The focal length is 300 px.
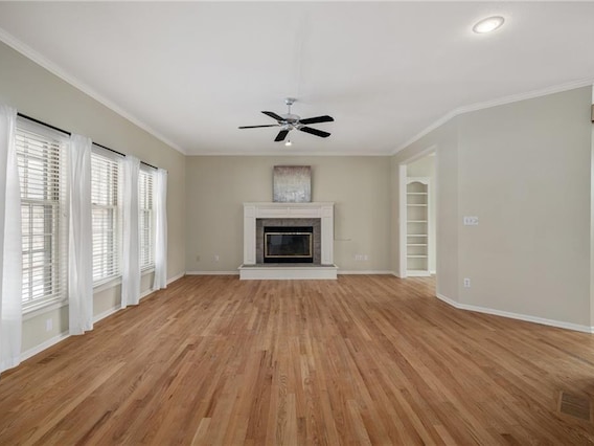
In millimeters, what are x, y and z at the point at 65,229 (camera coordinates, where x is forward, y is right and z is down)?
(3276, -2561, 75)

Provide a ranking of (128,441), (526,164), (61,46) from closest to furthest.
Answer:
(128,441)
(61,46)
(526,164)

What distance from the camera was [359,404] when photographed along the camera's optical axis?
81.7 inches

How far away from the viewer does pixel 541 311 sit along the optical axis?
3.80 meters

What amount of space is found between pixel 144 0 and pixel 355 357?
338cm

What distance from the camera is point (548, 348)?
3.06 m

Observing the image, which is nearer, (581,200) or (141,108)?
(581,200)

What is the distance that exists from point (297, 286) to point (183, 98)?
3.83 metres

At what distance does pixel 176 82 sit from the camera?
3.44 meters

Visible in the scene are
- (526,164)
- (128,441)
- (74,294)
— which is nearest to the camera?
(128,441)

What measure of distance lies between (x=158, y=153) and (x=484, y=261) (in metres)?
5.77

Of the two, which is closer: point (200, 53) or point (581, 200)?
point (200, 53)

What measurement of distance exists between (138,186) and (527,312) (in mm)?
5953

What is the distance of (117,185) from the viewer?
4.34m

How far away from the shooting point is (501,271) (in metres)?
4.10

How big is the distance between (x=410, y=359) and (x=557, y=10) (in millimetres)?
3063

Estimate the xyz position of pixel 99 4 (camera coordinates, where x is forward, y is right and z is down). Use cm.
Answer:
(220, -146, -161)

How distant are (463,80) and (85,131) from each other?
4.53m

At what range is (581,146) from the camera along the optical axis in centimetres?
354

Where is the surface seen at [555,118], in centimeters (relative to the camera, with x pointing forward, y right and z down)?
(369, 318, -128)

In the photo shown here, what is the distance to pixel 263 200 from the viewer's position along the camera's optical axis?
23.7 ft

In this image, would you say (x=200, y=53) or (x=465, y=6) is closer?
(x=465, y=6)

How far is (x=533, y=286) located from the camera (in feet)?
12.6
